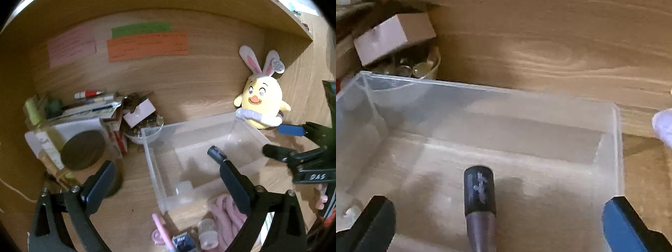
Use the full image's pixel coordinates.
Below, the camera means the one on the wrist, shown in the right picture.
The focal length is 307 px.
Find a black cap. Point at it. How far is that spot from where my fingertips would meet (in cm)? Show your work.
Where the fingertips would meet: pixel (499, 206), depth ~ 12.9 cm
Black cap: pixel (480, 212), depth ~ 23.0 cm
Ahead = object depth - fingertip depth = 23.0 - 12.9 = 10.1 cm
Right of the fingertips ~ -1.4 cm
Down from the fingertips ~ 3.4 cm
Total distance = sqrt(ahead**2 + right**2 + down**2) = sqrt(10.1**2 + (-1.4)**2 + 3.4**2) = 10.7 cm
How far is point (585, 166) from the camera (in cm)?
29.4
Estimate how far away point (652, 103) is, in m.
0.350
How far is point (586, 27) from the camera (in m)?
0.321
